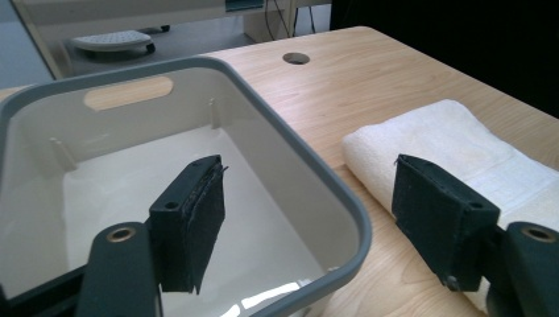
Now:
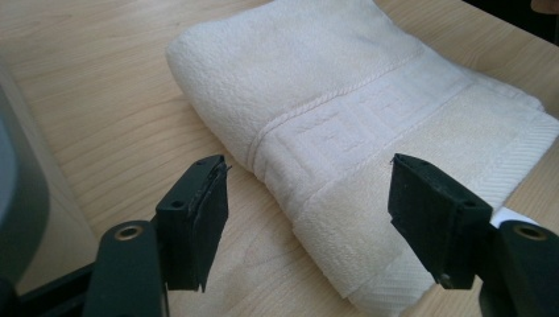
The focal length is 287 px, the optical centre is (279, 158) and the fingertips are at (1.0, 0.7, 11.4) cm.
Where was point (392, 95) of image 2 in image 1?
[498, 183]
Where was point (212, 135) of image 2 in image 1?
[369, 194]
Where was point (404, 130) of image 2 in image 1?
[510, 208]
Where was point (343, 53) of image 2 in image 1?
[460, 152]
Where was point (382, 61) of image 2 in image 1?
[488, 159]
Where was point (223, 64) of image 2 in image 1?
[389, 154]
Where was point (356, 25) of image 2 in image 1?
[465, 132]
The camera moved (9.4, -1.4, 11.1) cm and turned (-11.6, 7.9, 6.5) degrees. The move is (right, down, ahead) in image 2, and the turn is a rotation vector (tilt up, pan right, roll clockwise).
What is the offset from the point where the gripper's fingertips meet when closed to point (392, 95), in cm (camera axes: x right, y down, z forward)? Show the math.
In image 1: (498, 183)
Lens distortion: small
Without the rotation = (498, 183) rotated by (11.6, -7.9, -6.5) degrees = (441, 104)
Shift in x = 441 - 392 = 49 px
Pixels from centre = 441 - 279 = 162 px
Depth = (focal length * move right - pixels from centre * move ahead) / shift = (287 * 9.4 - 162 * 11.1) / 49 = (2697.8 - 1798.2) / 49 = 899.6 / 49 = 18.4 cm
Right of the camera = (x - centre x) * depth / focal length = (392 - 279) * 18.4 / 287 = 7.2 cm
Down from the camera = (y - centre y) * depth / focal length = (95 - 158) * 18.4 / 287 = -4.0 cm
From the fingertips = (right, down, depth) - fingertips = (7.2, -4.0, 18.4) - (1.0, 0.7, 11.4) = (6.2, -4.7, 7.0) cm
Between the fingers? no
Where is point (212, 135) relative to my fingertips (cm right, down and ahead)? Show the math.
In image 1: (369, 194)
Lens distortion: small
Without the rotation = (369, 194) rotated by (11.6, -7.9, -6.5) degrees = (327, 128)
Shift in x = 327 - 212 = 115 px
Pixels from centre = 327 - 279 = 48 px
Depth = (focal length * move right - pixels from centre * move ahead) / shift = (287 * 9.4 - 48 * 11.1) / 115 = (2697.8 - 532.8) / 115 = 2165 / 115 = 18.8 cm
Right of the camera = (x - centre x) * depth / focal length = (212 - 279) * 18.8 / 287 = -4.4 cm
Down from the camera = (y - centre y) * depth / focal length = (135 - 158) * 18.8 / 287 = -1.5 cm
From the fingertips = (right, down, depth) - fingertips = (-4.4, -1.5, 18.8) - (1.0, 0.7, 11.4) = (-5.4, -2.2, 7.4) cm
Between the fingers? no
